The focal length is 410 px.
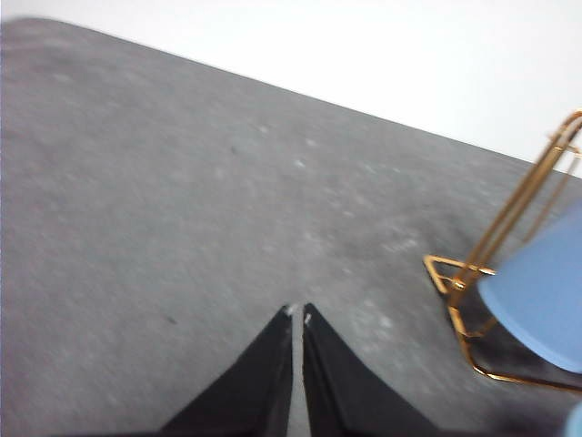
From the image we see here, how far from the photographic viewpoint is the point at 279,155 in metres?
0.476

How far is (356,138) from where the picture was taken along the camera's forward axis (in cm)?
59.7

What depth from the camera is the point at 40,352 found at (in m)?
0.209

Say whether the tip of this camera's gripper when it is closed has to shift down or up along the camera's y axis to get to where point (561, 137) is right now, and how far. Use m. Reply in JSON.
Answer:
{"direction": "up", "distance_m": 0.082}

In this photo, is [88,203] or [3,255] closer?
[3,255]

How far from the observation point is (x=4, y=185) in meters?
0.297

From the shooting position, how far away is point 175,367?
22.6 cm

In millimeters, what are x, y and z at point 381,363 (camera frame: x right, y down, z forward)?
(55, 95, 273)

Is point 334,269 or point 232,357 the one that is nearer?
point 232,357

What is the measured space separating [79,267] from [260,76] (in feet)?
1.613

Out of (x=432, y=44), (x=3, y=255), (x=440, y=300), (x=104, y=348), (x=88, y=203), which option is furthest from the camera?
(x=432, y=44)

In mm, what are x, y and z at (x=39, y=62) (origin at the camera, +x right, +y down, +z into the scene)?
(-299, -181, 480)

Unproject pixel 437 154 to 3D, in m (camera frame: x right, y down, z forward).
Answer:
(0.219, -0.101, 0.649)

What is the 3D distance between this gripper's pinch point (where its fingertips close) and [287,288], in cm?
18.1

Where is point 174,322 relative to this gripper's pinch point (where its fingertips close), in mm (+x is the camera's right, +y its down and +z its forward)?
(-75, 33, 126)

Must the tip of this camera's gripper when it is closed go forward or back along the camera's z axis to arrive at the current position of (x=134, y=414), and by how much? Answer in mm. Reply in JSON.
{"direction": "forward", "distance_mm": 77}

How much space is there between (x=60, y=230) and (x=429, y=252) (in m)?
0.315

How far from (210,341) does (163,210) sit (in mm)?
128

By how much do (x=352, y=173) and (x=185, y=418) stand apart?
444 mm

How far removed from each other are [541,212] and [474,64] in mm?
255

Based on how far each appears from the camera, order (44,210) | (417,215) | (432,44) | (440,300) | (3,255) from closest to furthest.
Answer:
1. (3,255)
2. (44,210)
3. (440,300)
4. (417,215)
5. (432,44)

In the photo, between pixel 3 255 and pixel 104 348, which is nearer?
pixel 104 348

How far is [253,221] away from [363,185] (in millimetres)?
173

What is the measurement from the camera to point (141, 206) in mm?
325

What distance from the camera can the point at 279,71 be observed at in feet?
2.180

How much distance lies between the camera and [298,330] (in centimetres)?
27.4

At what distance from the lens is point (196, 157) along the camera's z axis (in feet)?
1.353
